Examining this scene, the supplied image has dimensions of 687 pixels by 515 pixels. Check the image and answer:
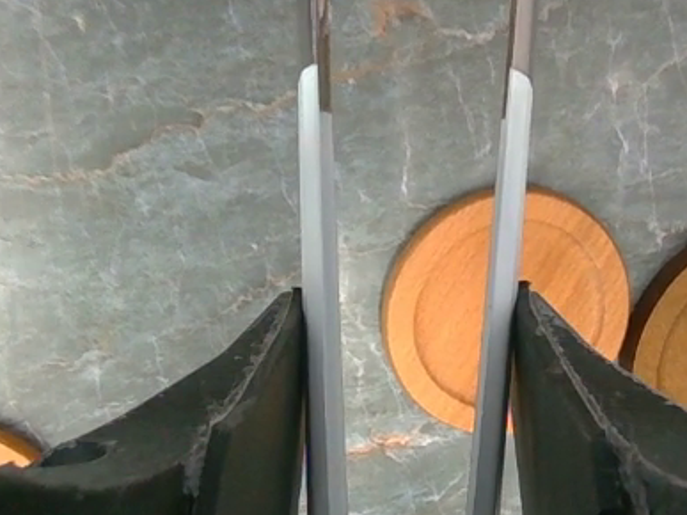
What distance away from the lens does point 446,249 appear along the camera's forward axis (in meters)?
0.26

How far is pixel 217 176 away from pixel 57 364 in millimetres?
79

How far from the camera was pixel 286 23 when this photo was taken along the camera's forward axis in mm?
237

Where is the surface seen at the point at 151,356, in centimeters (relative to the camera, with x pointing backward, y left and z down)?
(-25.9, 6.2, 3.2)

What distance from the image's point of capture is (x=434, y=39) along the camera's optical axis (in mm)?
243

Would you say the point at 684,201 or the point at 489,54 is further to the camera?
the point at 684,201

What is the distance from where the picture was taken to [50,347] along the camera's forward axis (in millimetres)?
255

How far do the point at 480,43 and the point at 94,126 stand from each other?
0.12 m

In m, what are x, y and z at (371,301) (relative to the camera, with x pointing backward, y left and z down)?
(-0.264, -0.010, 0.015)

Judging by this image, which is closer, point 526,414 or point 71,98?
point 526,414

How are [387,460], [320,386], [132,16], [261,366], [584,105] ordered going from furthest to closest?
[387,460] > [584,105] > [132,16] > [320,386] > [261,366]

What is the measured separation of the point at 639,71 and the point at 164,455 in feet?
0.75

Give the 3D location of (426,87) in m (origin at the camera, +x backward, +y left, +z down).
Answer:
(-0.247, -0.027, -0.055)

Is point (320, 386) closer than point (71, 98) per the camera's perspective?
Yes

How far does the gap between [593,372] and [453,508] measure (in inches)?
8.07

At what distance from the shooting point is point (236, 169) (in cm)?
24.7

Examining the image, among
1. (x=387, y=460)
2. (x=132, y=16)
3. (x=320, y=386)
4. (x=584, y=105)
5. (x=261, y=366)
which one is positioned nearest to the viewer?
(x=261, y=366)

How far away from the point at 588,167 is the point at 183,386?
0.20 metres

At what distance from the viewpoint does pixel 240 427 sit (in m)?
0.09

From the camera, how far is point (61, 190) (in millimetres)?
242

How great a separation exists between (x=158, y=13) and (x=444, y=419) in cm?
16.4

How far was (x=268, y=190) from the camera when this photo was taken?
0.819 feet

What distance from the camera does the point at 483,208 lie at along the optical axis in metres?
0.25
